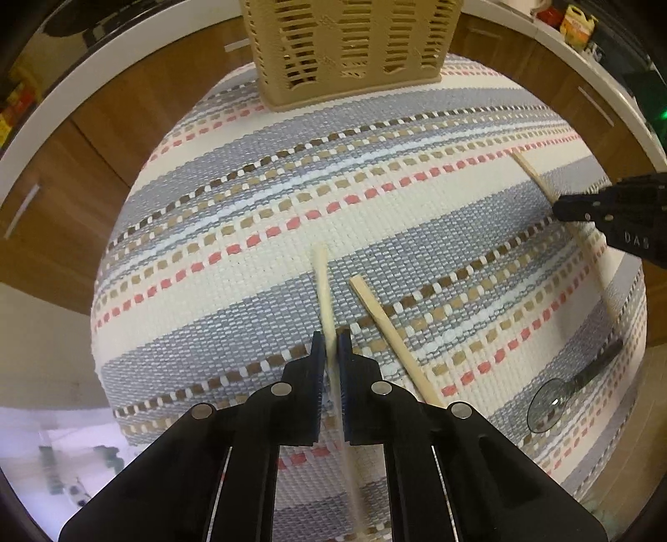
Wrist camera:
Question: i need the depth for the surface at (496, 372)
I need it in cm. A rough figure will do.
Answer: About 12 cm.

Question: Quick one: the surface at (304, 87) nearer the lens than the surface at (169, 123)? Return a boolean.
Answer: True

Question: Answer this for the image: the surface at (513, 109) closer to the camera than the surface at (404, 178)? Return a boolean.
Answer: False

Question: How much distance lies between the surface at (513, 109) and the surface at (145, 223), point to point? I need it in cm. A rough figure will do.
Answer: I get 38 cm.

